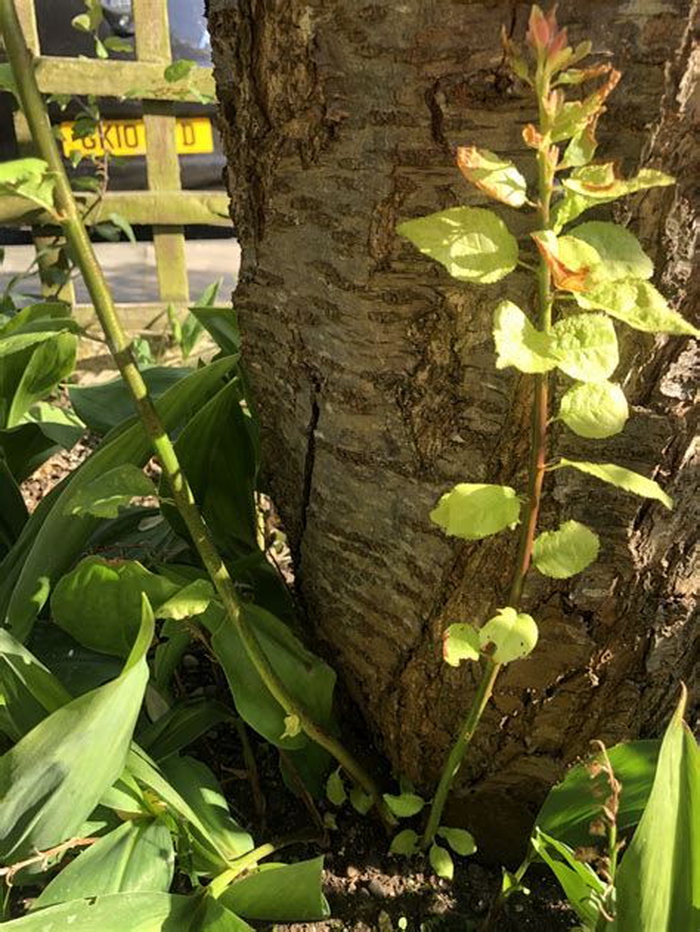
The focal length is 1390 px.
Q: Estimate the camera's range to the yellow licence plate @ (x=138, y=138). (in metres) Number only.
A: 4.77
Q: Estimate the camera's range to pixel (x=492, y=95). (in metres) Number only.
A: 1.52
Q: Estimate the camera's range to pixel (x=454, y=446). (in metres) Number only.
A: 1.73
Q: Estimate the camera's range to pixel (x=429, y=24). (in metres) Number only.
A: 1.52
